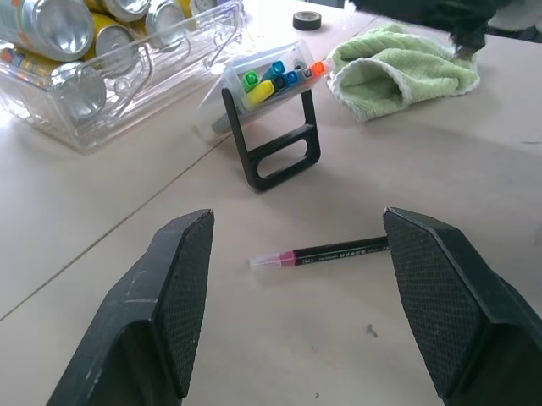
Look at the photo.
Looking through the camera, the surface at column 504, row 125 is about 0.358 m away.
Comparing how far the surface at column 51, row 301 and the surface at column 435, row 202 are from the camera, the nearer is the surface at column 51, row 301.
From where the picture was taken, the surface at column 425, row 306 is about 0.078 m away.
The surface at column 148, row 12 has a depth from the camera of 0.341 m.
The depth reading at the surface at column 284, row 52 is 0.251 m.
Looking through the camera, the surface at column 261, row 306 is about 0.217 m away.
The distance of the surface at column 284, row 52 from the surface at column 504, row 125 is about 0.263 m.
